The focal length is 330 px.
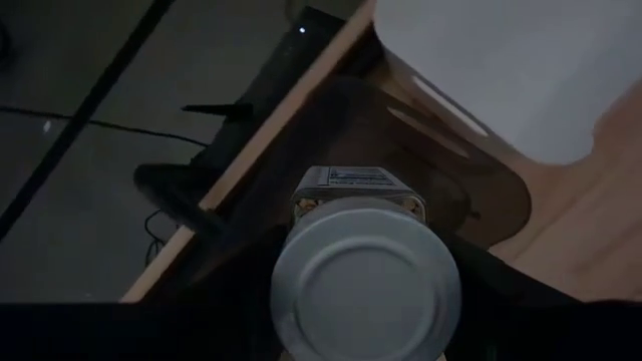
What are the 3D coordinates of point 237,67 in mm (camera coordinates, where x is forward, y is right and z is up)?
(1156, -307, 413)

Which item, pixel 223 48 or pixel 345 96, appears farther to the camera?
pixel 223 48

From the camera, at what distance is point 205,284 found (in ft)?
0.214

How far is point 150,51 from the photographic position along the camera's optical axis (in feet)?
4.038

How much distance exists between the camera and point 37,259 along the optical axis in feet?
4.475

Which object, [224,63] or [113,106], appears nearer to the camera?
[224,63]

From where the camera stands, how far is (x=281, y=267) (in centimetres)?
7.3

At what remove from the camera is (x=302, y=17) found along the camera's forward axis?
635 millimetres

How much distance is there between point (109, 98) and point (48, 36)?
41.1cm

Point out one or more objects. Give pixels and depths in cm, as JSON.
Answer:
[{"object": "round cap", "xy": [292, 291], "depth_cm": 7.2}]

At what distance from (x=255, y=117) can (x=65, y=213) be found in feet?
3.909

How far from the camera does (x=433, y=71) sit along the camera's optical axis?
0.181 m

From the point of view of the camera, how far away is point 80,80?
1.306 meters

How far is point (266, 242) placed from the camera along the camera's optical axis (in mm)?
89

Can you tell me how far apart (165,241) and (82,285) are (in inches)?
17.45

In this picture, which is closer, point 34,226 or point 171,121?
point 171,121

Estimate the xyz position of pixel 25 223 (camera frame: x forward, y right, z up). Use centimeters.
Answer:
(137.4, -127.3, -17.1)

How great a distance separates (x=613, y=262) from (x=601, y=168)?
6.7 centimetres
